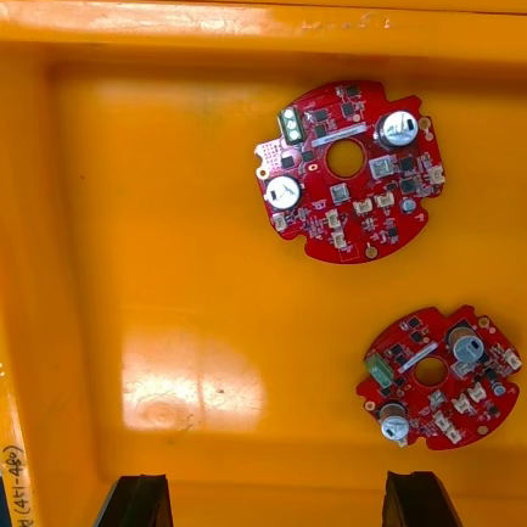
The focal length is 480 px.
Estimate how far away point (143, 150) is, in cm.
24.9
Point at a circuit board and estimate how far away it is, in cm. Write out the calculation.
Pixel: (401, 155)
Opposite edges: (262, 194), (438, 150)
Size in the image = sqrt((438 - 262)^2 + (194 - 150)^2) = 181 px
Actual size: about 9.1 cm
Depth = focal length * actual size / size in the image = 480 * 9.1 / 181 = 24.1 cm
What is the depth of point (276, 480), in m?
0.323
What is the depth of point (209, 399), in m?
0.302
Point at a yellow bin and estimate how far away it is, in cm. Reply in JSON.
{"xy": [143, 281], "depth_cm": 27.5}
